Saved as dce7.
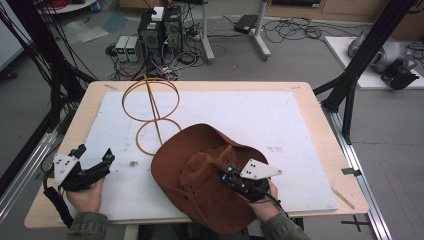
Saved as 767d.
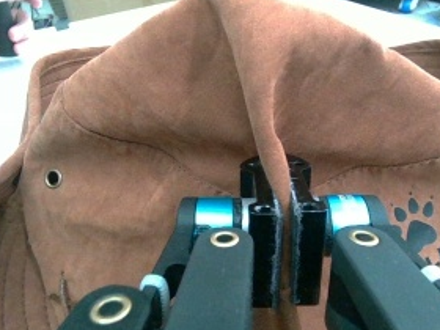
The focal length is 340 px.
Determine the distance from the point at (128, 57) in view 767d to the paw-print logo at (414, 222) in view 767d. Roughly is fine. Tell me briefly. Close to 0.14 metres.
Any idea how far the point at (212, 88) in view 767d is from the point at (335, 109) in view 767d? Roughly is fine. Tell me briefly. Approximately 0.05 metres.
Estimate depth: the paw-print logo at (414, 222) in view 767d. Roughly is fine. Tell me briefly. That's 0.15 metres.
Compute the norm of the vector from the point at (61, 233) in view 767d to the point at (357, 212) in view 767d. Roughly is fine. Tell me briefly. approx 0.13 metres
